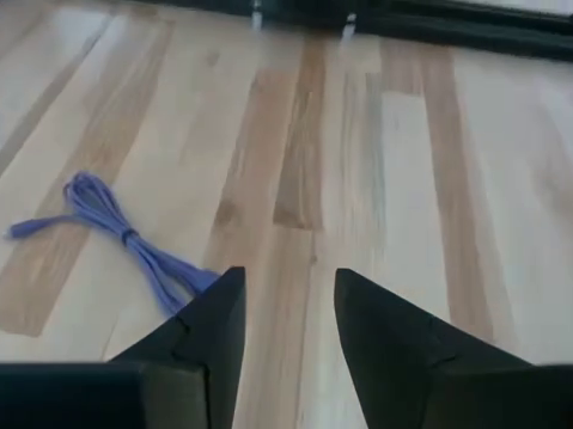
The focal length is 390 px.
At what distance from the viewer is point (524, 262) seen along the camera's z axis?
0.300 metres

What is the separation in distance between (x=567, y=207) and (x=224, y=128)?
0.971 ft

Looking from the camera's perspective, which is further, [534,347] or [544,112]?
[544,112]

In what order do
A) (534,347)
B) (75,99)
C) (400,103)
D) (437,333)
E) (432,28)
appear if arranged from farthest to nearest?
(432,28) > (400,103) > (75,99) > (534,347) > (437,333)

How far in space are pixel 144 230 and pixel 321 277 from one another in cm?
13.2

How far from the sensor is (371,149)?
0.350m

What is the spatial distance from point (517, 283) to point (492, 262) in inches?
0.83

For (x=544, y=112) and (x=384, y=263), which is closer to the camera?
(x=384, y=263)

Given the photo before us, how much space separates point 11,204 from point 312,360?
246mm

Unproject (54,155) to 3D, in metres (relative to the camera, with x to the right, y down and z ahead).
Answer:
(-0.192, -0.049, 0.305)

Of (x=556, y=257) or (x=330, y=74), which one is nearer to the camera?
(x=556, y=257)

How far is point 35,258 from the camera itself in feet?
0.828

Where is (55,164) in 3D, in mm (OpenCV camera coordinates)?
(-189, -41, 300)

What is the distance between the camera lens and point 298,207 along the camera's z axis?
30.4cm

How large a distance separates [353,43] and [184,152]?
0.245 m

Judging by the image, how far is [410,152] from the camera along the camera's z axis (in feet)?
1.162

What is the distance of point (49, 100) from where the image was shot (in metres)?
0.340

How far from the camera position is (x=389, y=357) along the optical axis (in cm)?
7.3

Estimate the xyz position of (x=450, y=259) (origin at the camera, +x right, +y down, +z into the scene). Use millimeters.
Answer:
(119, 33, 294)

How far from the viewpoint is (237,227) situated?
0.288 metres

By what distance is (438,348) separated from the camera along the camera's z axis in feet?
0.212

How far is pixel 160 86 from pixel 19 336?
25.0cm

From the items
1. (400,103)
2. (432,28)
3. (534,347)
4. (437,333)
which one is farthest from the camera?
(432,28)
